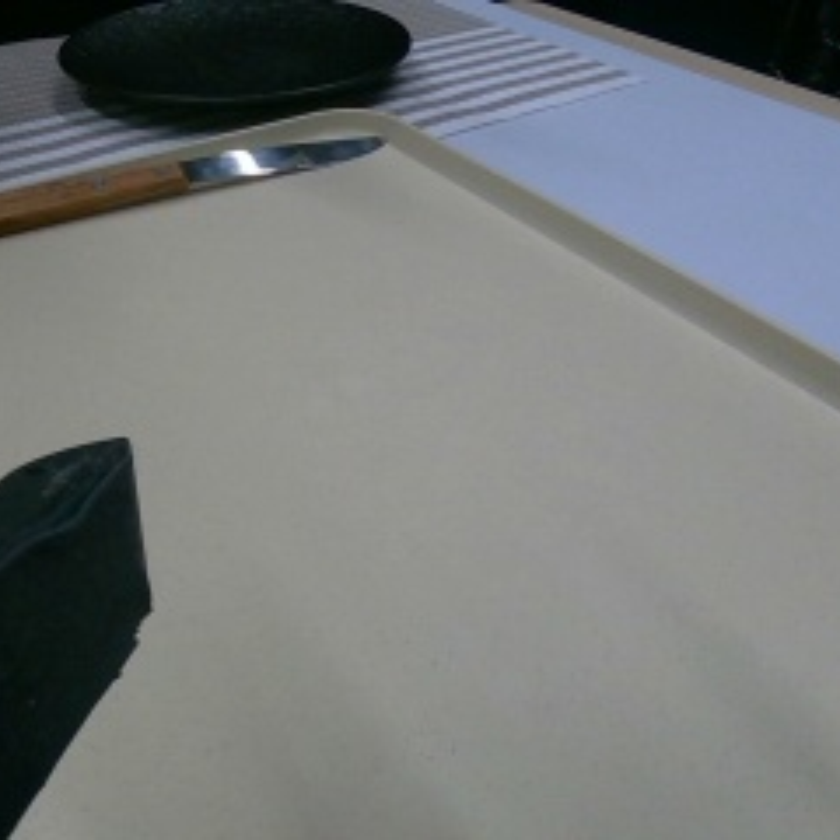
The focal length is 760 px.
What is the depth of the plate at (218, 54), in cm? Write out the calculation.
Actual size ~ 20.5 cm
Edges: (61, 54), (404, 54)
Apparent size = 404 - 61 = 343 px
Depth = focal length * actual size / apparent size = 760 * 20.5 / 343 = 45.4 cm
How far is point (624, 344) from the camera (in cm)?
26.8
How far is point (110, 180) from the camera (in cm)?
34.0
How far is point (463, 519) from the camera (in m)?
0.210
